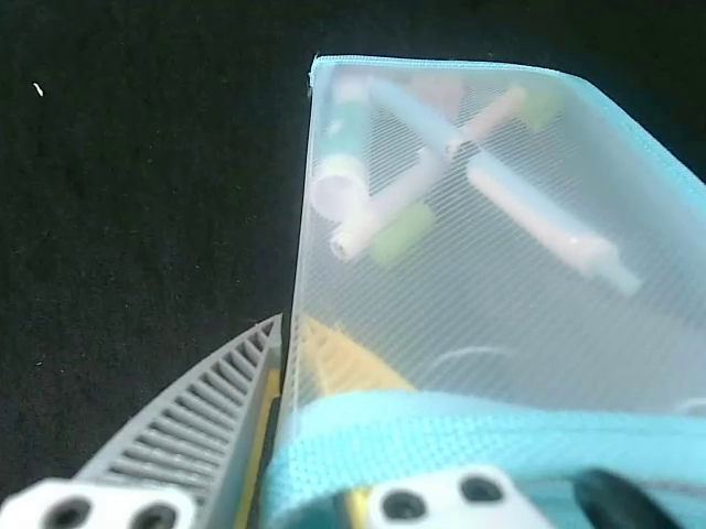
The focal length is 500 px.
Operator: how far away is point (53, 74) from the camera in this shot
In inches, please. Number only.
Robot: 11
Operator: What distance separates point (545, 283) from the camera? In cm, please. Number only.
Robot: 20
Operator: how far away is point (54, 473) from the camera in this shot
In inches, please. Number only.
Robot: 11
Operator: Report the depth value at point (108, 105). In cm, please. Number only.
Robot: 27
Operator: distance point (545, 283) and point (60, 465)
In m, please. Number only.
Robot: 0.28
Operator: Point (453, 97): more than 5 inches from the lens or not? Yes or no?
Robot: yes
